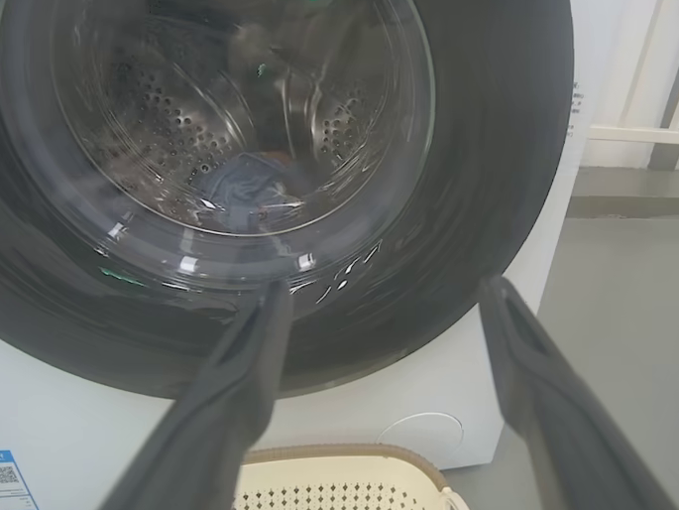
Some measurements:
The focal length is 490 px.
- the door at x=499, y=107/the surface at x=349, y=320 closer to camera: the door at x=499, y=107
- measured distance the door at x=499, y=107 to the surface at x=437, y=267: 5 inches
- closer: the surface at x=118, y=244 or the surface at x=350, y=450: the surface at x=118, y=244
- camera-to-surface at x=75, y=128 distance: 15 inches
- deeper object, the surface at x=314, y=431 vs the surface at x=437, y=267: the surface at x=314, y=431
